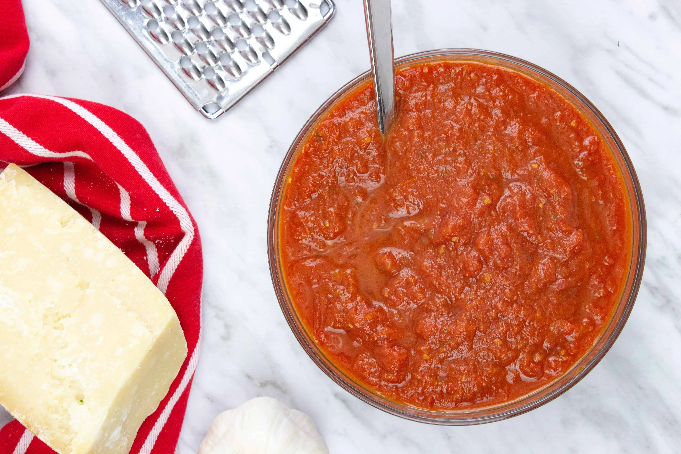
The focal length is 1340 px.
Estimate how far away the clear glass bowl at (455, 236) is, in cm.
64.5
